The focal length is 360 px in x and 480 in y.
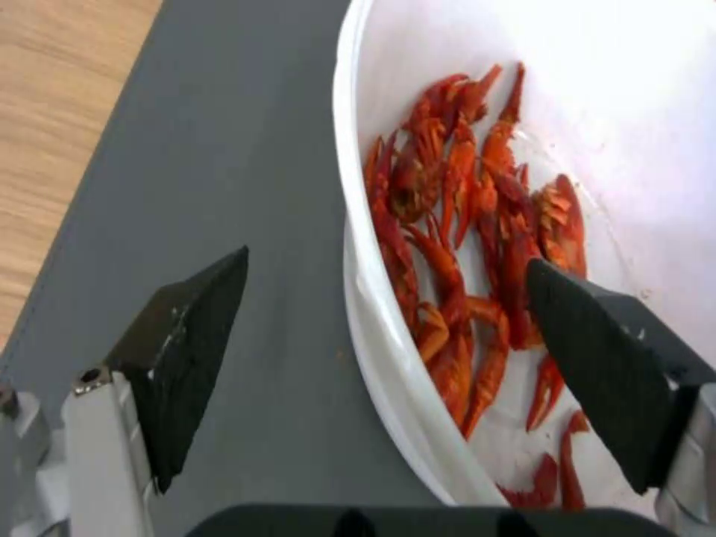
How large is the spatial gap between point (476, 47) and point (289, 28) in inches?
4.95

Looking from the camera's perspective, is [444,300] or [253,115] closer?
[444,300]

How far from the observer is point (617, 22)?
19.3 cm

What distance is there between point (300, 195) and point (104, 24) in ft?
0.47

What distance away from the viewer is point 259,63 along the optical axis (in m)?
0.23

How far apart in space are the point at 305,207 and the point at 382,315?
0.12 meters

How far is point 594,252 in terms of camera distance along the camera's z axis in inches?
8.57

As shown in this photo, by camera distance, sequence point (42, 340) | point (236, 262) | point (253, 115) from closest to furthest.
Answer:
point (236, 262) → point (42, 340) → point (253, 115)

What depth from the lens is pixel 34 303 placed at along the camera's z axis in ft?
0.52

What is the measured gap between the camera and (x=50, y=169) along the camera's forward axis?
7.06 inches

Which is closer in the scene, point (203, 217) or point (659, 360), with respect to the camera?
point (659, 360)

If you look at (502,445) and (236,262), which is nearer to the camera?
(236,262)

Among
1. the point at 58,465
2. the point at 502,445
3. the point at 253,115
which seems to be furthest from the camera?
the point at 253,115

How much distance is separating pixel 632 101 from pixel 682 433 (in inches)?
7.17

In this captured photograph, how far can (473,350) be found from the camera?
0.621 ft

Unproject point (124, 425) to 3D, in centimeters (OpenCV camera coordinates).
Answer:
(-4.5, 2.2, 6.9)

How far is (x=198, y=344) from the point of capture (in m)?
0.10

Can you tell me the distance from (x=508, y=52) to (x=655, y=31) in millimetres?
71

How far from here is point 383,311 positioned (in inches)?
3.75

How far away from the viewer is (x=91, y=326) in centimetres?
16.1

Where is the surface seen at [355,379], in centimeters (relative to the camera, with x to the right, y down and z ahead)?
(-0.2, 4.0, 18.3)

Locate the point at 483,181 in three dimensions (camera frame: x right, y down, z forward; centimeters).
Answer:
(6.9, -3.7, 20.2)

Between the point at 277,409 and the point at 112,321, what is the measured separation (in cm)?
8.0
